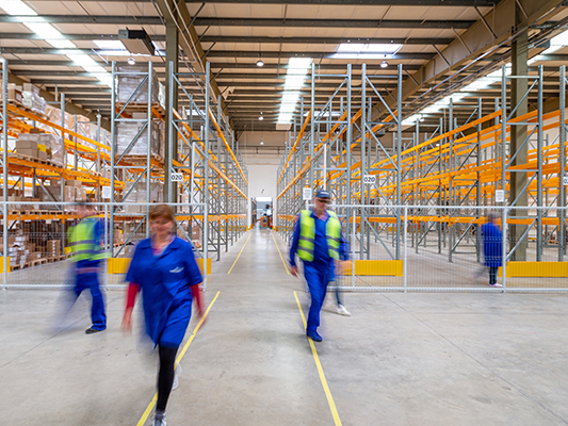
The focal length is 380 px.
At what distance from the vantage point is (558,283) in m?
9.57

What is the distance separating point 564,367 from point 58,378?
5.32 m

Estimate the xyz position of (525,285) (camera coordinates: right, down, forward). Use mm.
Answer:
(5489, 1671, 9262)

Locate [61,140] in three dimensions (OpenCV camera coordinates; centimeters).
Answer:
(-735, -240, 1210)

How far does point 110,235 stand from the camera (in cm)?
899

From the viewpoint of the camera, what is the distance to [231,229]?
2074 centimetres

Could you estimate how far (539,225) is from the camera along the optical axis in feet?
33.2

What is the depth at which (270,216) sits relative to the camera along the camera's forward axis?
119 feet

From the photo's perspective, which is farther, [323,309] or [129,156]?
[129,156]

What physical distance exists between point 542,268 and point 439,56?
1103 cm

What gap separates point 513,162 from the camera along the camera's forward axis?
12.4 m

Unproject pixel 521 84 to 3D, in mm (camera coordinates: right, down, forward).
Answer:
(7063, -3850, 12123)

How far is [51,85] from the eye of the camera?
67.1 ft

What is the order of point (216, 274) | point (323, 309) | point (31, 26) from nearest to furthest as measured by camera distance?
point (323, 309)
point (216, 274)
point (31, 26)

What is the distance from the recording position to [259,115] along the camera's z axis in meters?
28.9

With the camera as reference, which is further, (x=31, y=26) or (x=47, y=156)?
(x=31, y=26)

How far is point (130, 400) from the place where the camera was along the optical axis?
3266 millimetres

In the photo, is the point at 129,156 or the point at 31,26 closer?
the point at 129,156

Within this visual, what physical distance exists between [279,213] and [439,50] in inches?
659

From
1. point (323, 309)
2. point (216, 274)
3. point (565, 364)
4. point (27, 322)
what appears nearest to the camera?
point (565, 364)

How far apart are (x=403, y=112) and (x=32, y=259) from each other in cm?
2070

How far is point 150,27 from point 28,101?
19.9 ft

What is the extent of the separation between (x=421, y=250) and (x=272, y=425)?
15.8 m
